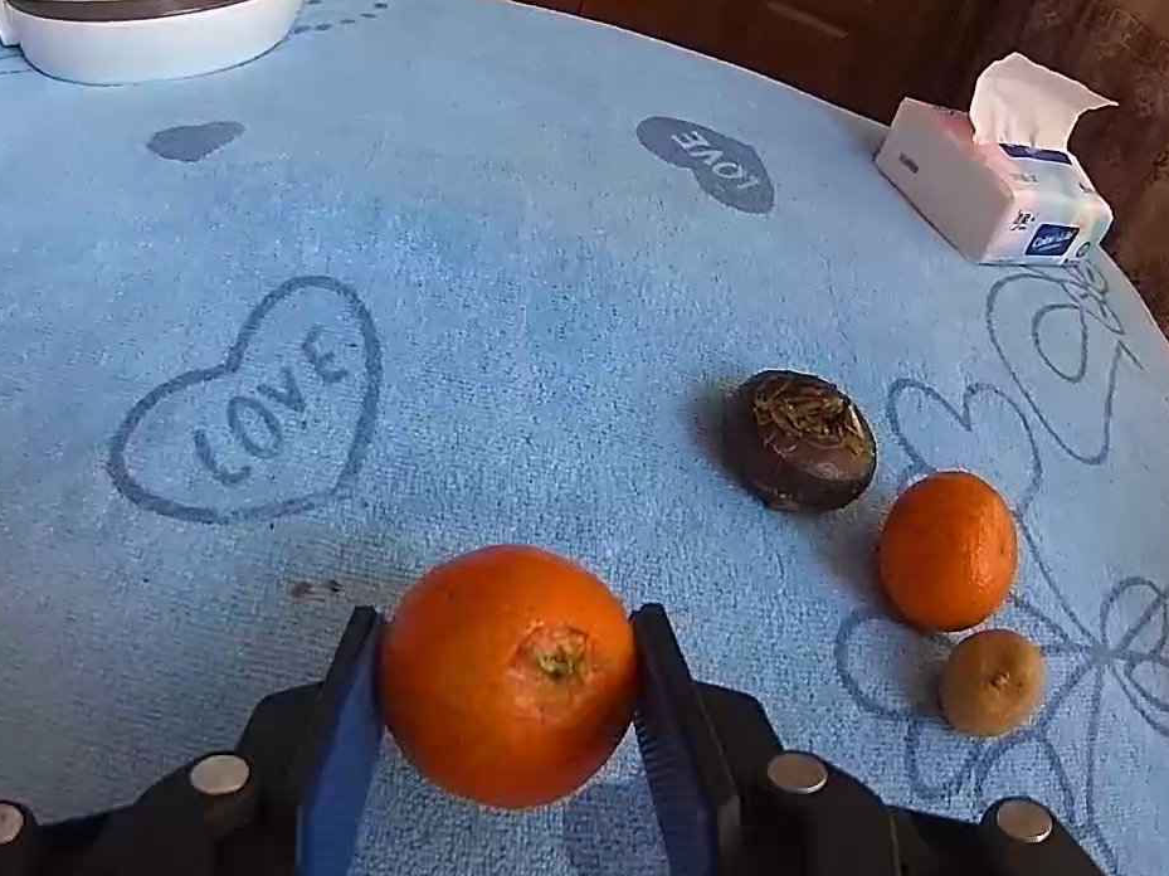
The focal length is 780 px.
Input: Reading this image like a line of English text, which would you reach first, the tissue pack or the orange located at (x=505, y=667)?
Output: The orange.
Input: Which of the orange located at (x=505, y=667) or the tissue pack would come nearer the other if slid rightward in the camera's view?
Output: The orange.
Input: Imagine walking toward the camera from a point far beyond both objects along its line of sight. Which would you reach second, the orange located at (x=505, y=667) or the tissue pack?
Output: The orange.
Input: If a grayscale depth render shows close things white and distant things black, which would be blacker, the orange located at (x=505, y=667) or the tissue pack?
Output: The tissue pack.
